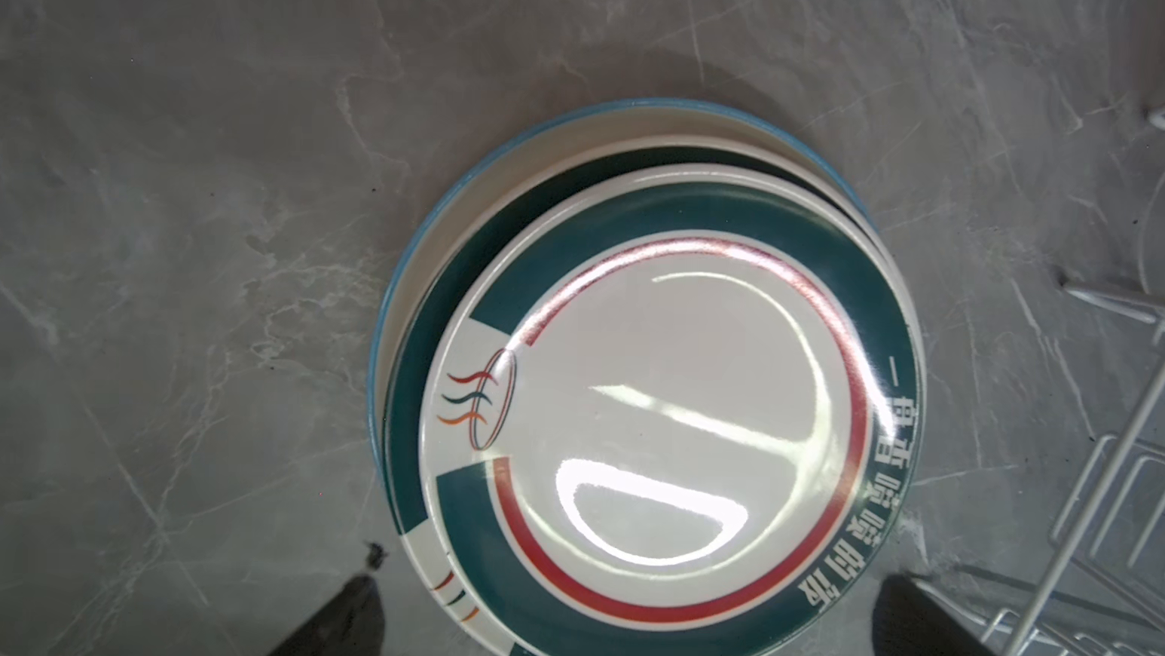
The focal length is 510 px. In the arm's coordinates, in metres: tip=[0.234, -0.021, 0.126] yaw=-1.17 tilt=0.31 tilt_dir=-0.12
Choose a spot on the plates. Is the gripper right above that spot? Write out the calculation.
Plates: at (654, 437)
Spot straight below the gripper: (585, 407)
Offset right in the image ≈ 0.026 m
Offset up in the image ≈ -0.014 m
Image right, in the arm's axes = (cos(yaw), sin(yaw)) = (cos(-1.17), sin(-1.17)) = (0.390, -0.921)
Image up, in the arm's axes = (-sin(yaw), cos(yaw)) = (0.921, 0.390)
Move = offset right × image right + offset up × image up = 0.026 × (0.390, -0.921) + (-0.014) × (0.921, 0.390) = (-0.003, -0.029) m
Target = tip + move = (0.234, -0.021) + (-0.003, -0.029) = (0.231, -0.050) m
Distance to move = √((-0.003)² + (-0.029)²) = 0.029 m
Lined up (within 0.02 m)? 0.029 ≥ 0.02, so no
